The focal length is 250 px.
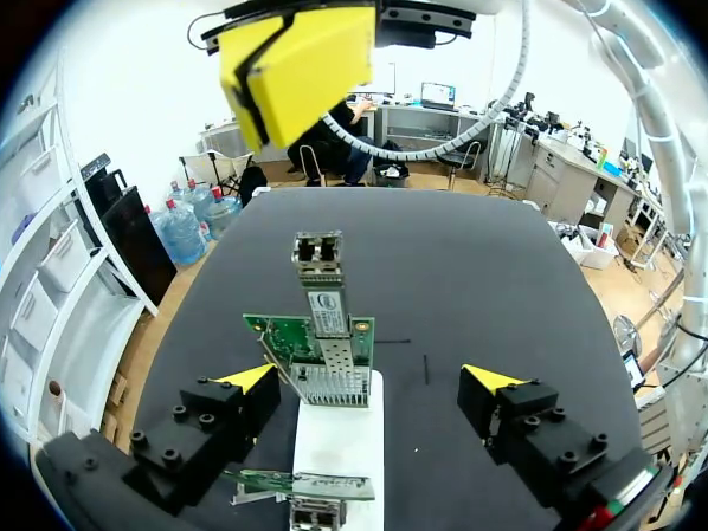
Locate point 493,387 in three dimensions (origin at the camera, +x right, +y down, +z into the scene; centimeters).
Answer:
(5.0, 4.4, 7.2)

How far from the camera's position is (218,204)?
1.345 m

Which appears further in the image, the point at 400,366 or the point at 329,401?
the point at 400,366

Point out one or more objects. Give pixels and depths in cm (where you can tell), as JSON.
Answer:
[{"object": "green circuit board", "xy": [289, 340], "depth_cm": 12.6}, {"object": "optical module", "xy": [319, 273]}]

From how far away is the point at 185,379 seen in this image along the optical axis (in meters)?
0.225

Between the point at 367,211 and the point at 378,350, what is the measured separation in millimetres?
283

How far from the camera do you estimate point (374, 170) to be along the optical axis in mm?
1919

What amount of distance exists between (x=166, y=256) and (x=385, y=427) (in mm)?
1777

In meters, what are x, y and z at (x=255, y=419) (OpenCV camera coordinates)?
(-0.040, 0.060, 0.079)

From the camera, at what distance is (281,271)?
35.3cm

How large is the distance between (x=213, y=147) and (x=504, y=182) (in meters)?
3.083

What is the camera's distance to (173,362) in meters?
0.240

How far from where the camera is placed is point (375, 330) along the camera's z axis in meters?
0.277

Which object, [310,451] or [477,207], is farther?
[477,207]

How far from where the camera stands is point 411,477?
0.511 feet

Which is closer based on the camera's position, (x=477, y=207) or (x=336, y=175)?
(x=477, y=207)

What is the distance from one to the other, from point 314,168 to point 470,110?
1.662 metres

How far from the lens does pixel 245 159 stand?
1802 millimetres
